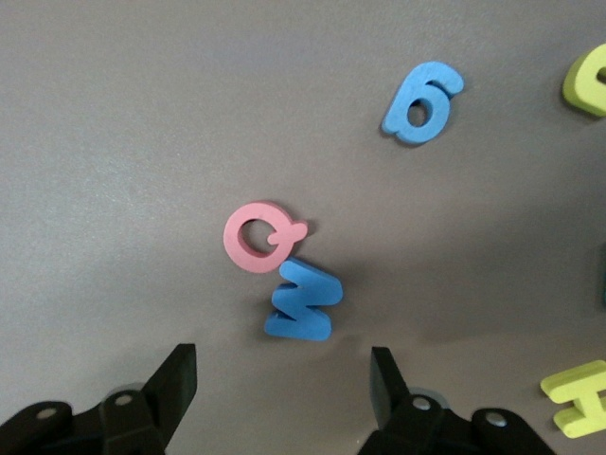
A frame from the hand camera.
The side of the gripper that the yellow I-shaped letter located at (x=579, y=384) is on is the right.
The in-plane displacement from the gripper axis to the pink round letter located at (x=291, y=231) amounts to 0.4 cm to the right and 6.2 cm up.
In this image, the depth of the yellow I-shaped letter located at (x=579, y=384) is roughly 17.0 cm.
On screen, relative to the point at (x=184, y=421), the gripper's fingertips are higher.
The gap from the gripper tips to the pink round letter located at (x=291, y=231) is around 6.2 cm.
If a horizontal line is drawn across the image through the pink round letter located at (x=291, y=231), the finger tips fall below it.
